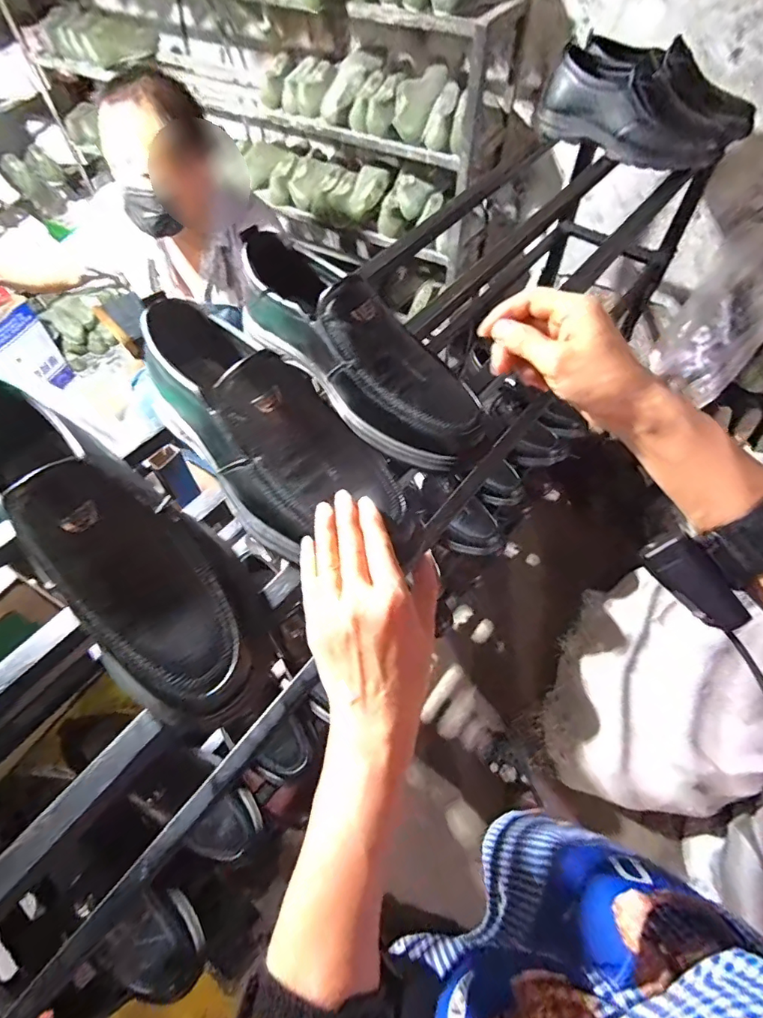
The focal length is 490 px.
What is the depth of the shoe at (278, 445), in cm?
38.4
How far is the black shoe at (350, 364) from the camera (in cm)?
43.2
